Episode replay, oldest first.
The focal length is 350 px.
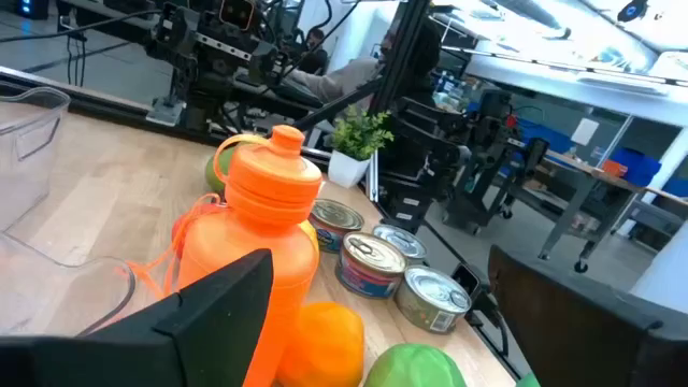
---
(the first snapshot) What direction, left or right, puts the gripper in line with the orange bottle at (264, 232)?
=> left
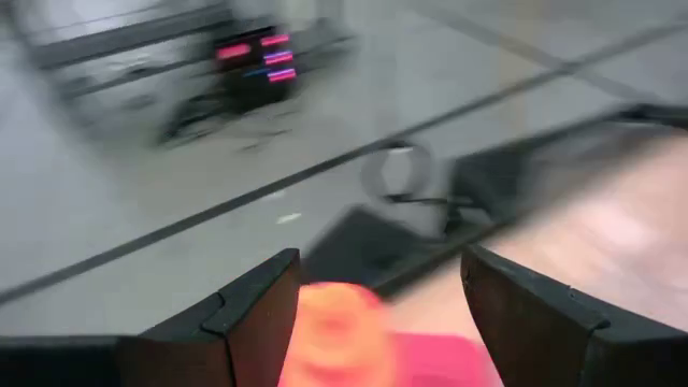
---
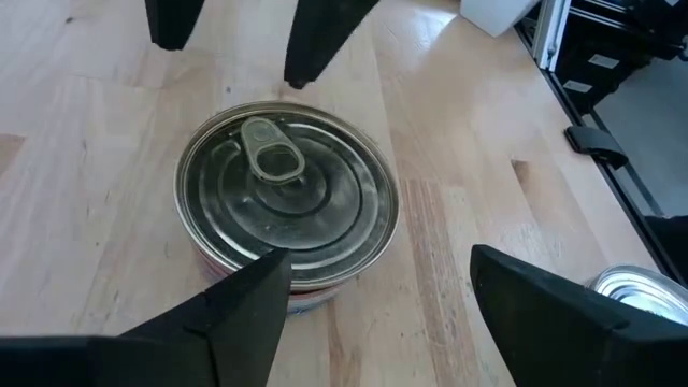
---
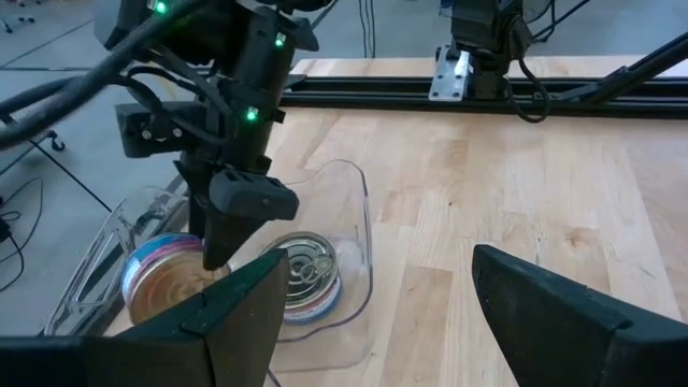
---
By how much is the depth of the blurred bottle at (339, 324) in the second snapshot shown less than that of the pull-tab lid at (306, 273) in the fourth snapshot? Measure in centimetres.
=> 18.7 cm
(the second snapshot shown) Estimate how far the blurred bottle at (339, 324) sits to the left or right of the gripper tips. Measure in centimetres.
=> left 1.4 cm
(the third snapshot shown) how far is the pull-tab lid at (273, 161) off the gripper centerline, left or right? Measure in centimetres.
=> left 3.9 cm
